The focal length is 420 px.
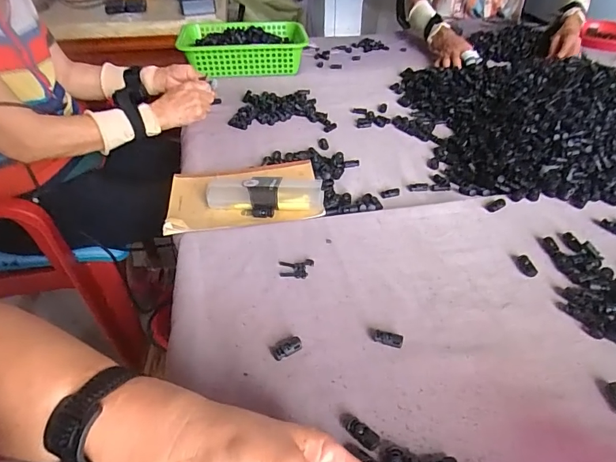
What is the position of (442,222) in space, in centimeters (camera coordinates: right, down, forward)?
(17.8, -1.2, 54.7)

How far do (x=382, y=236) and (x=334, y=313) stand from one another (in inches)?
5.54

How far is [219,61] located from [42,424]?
3.028 ft

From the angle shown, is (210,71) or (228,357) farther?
(210,71)

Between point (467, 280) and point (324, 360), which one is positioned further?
point (467, 280)

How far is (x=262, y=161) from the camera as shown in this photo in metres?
0.714

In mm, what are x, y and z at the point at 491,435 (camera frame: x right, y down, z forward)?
(148, 165, 332)

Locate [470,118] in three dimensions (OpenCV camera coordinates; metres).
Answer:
(0.313, -0.216, 0.792)

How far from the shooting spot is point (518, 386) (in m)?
0.363

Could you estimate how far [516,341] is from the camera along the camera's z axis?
40.2 cm

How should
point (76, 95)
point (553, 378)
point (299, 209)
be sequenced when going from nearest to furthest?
1. point (553, 378)
2. point (299, 209)
3. point (76, 95)

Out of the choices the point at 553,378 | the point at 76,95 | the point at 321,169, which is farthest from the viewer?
the point at 76,95

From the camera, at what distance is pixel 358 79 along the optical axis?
3.386ft

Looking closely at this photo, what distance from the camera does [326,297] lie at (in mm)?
449

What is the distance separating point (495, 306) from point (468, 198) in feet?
0.687

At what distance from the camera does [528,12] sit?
128.9cm

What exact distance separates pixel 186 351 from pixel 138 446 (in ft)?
0.502

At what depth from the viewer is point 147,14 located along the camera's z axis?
5.613 feet

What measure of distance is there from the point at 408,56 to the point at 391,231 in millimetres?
832

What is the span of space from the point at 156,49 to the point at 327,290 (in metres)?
1.623

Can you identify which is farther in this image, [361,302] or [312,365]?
[361,302]

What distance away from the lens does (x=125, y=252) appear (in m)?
0.813

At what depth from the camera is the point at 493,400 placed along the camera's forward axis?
1.161 ft
